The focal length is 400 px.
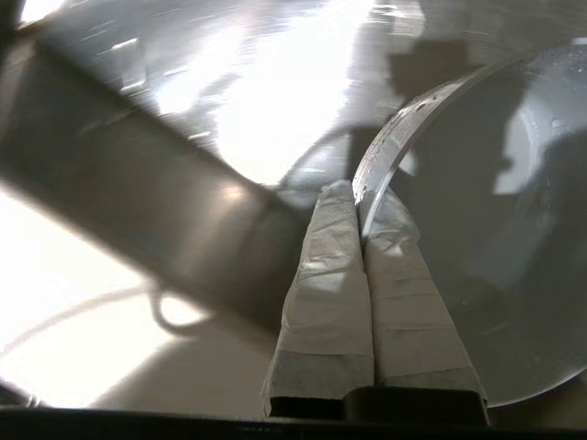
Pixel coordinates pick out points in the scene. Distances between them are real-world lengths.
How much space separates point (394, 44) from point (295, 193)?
0.548 feet

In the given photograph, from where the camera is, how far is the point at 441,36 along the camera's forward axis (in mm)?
353

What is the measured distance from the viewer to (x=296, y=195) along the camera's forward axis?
386mm

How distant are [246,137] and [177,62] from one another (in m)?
0.094

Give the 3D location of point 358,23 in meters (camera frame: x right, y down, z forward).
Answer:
(0.060, -0.181, 0.357)

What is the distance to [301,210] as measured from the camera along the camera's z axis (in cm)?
38.6

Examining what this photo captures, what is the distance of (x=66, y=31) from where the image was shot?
14.95 inches

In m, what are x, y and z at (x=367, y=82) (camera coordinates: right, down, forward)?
(0.070, -0.129, 0.365)

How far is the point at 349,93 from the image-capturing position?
36.9 centimetres

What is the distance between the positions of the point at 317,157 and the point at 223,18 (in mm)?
154

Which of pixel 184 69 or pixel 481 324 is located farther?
pixel 184 69

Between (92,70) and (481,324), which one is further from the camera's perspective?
(92,70)

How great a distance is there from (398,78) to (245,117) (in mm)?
149

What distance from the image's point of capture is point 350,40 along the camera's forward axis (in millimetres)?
361

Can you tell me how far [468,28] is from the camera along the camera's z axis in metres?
0.348

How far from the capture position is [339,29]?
0.360 metres

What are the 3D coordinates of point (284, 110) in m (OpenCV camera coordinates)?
(-0.008, -0.104, 0.376)

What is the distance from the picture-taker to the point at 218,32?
368mm

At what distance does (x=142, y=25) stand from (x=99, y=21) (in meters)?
0.040

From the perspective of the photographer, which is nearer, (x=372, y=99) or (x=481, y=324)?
(x=481, y=324)

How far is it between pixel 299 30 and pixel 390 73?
93 millimetres
